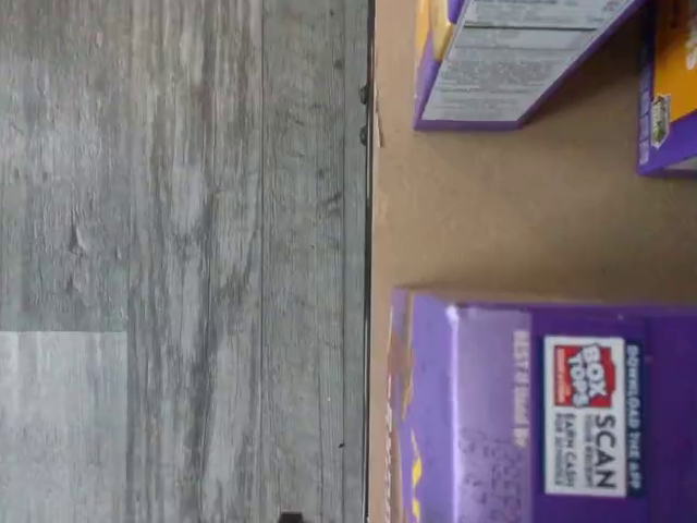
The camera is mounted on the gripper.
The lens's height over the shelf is 12.2 inches.
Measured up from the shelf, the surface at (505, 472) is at 7.9 inches.
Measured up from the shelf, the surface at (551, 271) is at 0.0 inches.
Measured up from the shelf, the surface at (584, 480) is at 8.0 inches.
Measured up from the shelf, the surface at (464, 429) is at 7.9 inches.
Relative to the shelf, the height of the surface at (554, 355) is 7.9 inches.
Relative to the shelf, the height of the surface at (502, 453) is 7.9 inches.
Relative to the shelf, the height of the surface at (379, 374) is 0.0 inches.
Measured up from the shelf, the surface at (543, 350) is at 7.9 inches.
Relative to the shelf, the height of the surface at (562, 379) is 7.9 inches.
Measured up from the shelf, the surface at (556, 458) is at 8.0 inches.
